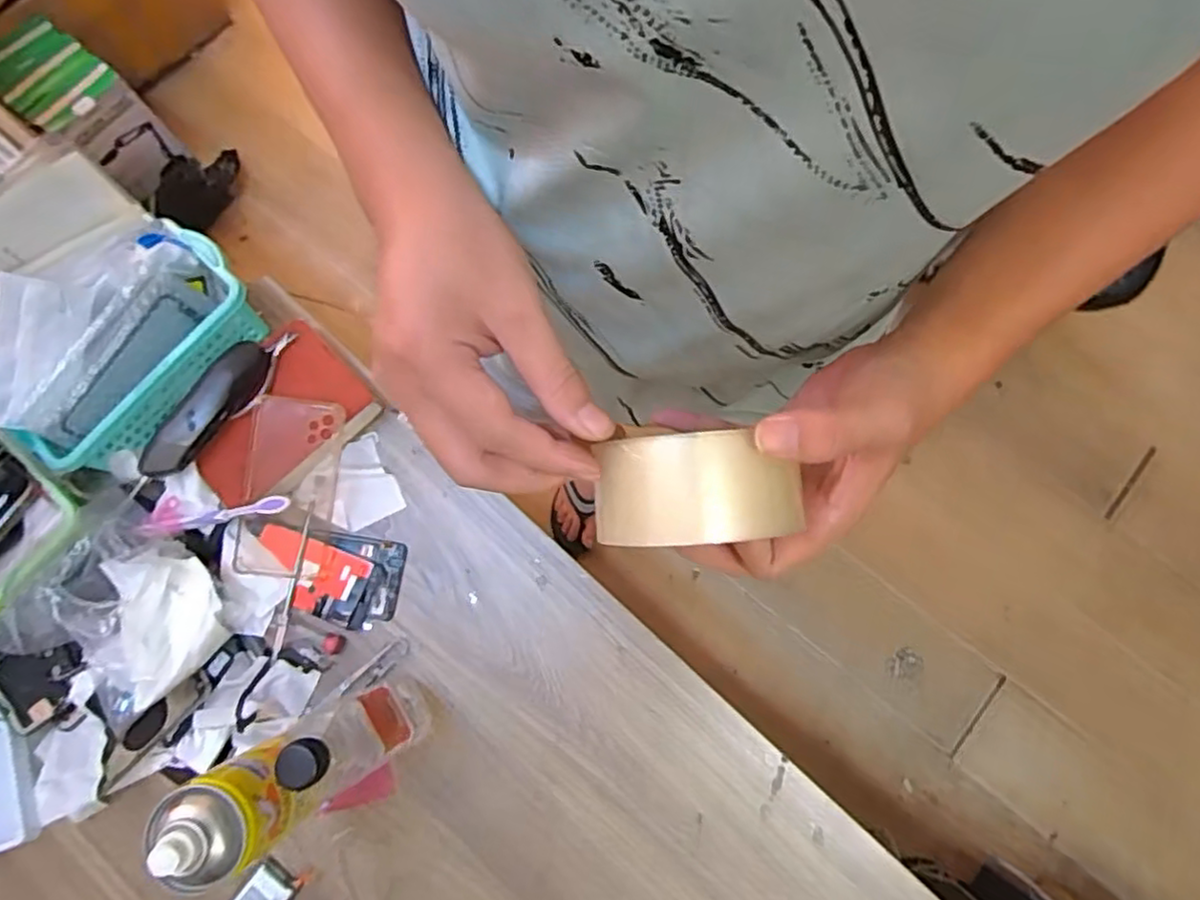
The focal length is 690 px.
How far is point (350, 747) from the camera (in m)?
0.501
